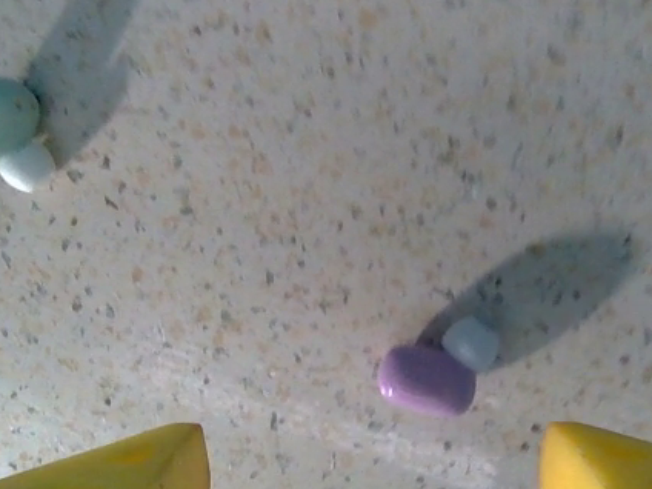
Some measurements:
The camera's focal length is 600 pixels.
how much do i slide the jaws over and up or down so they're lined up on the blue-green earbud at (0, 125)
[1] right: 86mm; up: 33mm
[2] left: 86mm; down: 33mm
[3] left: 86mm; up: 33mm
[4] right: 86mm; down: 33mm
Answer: [3] left: 86mm; up: 33mm
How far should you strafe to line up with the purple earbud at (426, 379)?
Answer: Right: 12mm.
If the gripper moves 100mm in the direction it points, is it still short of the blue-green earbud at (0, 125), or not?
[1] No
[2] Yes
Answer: [1] No
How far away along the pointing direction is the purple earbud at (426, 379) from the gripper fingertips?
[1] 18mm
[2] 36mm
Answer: [2] 36mm
